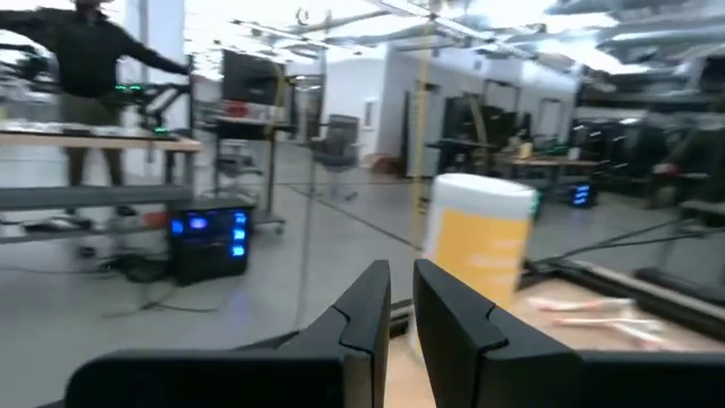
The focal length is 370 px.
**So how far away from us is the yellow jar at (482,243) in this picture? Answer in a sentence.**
The estimated depth of the yellow jar at (482,243) from the camera is 0.37 m.

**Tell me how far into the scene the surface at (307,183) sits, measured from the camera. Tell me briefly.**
The surface at (307,183) is at a depth of 5.59 m.

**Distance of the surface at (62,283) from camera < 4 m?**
yes

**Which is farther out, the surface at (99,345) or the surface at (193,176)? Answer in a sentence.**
Comparing how far the surface at (99,345) and the surface at (193,176) are from the camera, the farther is the surface at (193,176).

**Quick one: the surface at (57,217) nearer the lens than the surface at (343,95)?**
yes

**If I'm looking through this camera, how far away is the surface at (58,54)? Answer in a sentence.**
The surface at (58,54) appears at a camera distance of 1.96 m.

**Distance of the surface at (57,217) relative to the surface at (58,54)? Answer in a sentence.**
The distance separating the surface at (58,54) and the surface at (57,217) is roughly 1.16 m.

